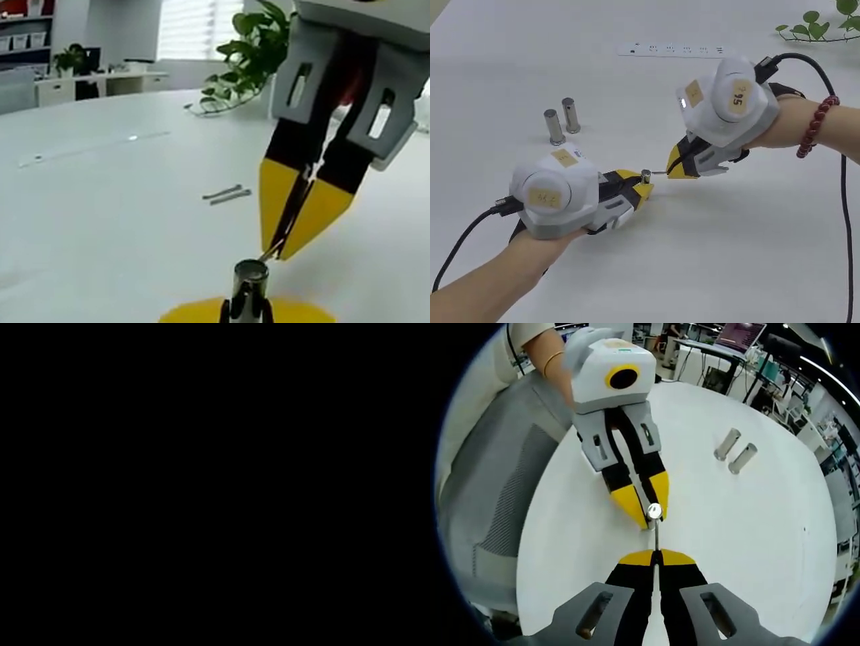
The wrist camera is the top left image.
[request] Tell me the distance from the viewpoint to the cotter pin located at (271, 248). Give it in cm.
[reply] 13.3 cm
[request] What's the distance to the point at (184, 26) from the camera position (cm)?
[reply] 361.3 cm
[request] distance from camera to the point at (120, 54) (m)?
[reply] 4.946 m
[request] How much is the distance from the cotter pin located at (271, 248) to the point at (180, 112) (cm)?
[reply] 64.9 cm
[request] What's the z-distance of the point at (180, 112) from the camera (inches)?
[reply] 29.3 in
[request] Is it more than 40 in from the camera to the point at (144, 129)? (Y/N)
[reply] N
